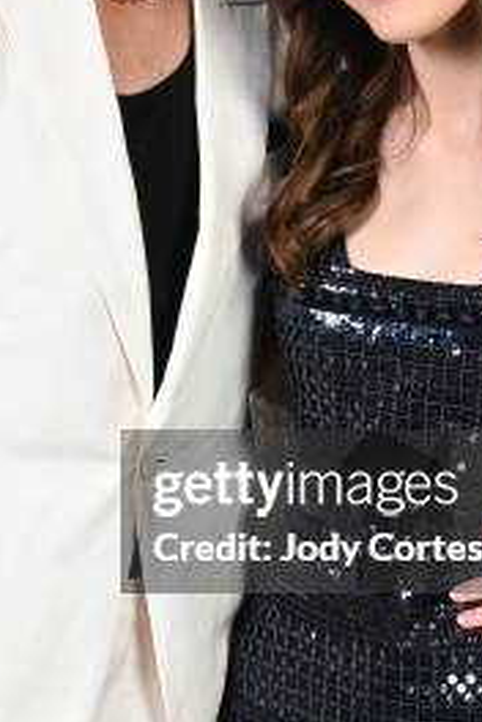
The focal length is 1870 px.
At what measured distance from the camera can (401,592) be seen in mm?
1700

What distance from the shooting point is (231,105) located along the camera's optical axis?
1.77 m

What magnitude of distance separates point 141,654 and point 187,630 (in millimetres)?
53

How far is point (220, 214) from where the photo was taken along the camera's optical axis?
172 centimetres

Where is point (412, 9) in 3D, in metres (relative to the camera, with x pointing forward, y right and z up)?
(1.67, 0.15, 0.32)

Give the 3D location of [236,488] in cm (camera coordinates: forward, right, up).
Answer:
(178, 0, -12)

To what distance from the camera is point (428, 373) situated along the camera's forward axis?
1.66 m

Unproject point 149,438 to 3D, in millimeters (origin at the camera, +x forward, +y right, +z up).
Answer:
(1651, -81, -68)

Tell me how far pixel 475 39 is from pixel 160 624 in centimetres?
62

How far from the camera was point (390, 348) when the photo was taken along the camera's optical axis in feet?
5.50

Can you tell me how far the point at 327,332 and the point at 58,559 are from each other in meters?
0.32

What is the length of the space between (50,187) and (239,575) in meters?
0.43

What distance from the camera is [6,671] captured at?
1642mm

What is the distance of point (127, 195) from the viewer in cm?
162

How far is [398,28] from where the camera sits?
5.48 ft

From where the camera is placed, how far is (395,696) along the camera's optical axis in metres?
1.67

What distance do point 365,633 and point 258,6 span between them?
2.12ft

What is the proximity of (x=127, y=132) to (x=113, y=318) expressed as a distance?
0.66 ft
